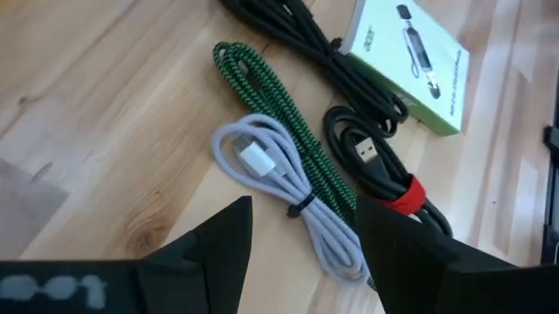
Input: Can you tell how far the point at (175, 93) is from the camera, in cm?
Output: 14.4 centimeters from the camera.
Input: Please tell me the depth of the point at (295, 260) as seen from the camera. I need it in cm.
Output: The depth is 15.9 centimeters.
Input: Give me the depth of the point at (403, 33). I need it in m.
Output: It's about 0.213 meters away.
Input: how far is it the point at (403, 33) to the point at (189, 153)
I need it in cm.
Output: approx 18.2 centimeters
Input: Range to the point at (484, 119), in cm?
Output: I'd say 27.5 centimeters.
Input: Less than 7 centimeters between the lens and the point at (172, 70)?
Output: no
